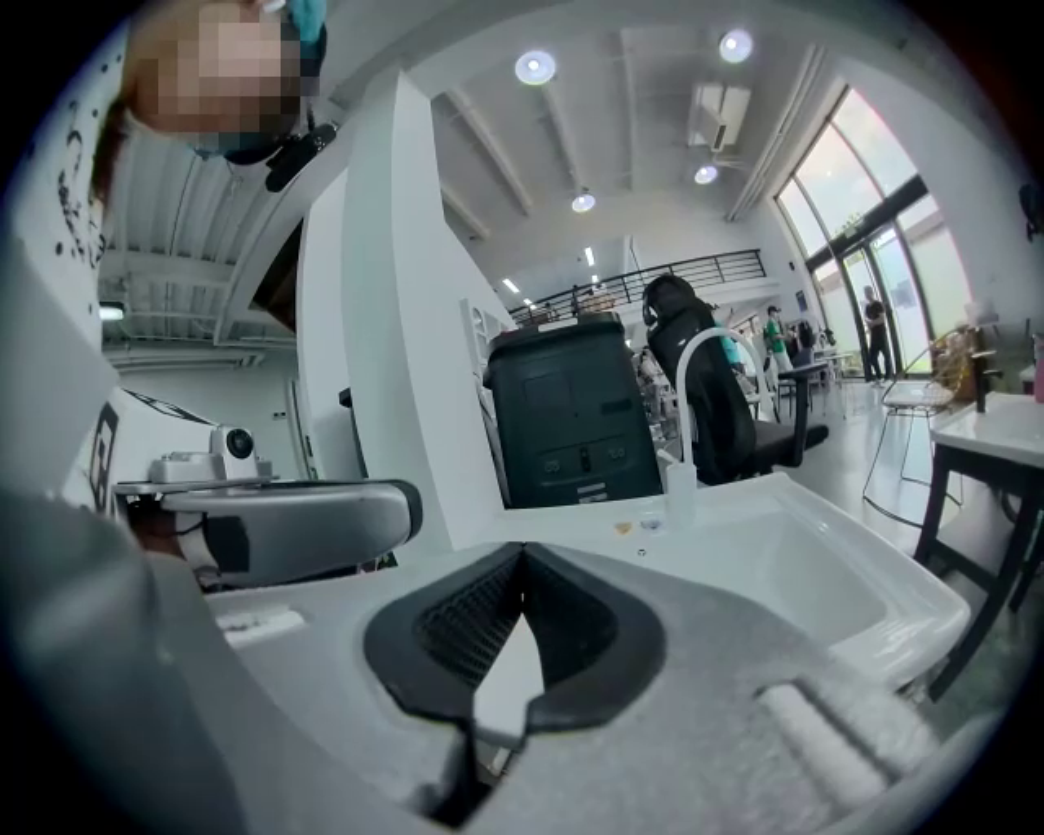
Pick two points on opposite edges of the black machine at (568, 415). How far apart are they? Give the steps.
Real size ≈ 53.1 cm
Edge pixels: (498, 431), (643, 400)
Apparent size = sqrt((643 - 498)^2 + (431 - 400)^2) = 148 px
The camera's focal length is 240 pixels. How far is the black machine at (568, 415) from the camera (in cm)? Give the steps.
Depth = focal length * real size / apparent size = 240 * 53.1 / 148 = 86.1 cm
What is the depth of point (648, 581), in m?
0.07
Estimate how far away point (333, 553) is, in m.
0.07
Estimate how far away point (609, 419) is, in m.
0.81
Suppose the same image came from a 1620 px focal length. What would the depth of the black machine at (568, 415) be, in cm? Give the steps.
Depth = focal length * real size / apparent size = 1620 * 53.1 / 148 = 581.2 cm
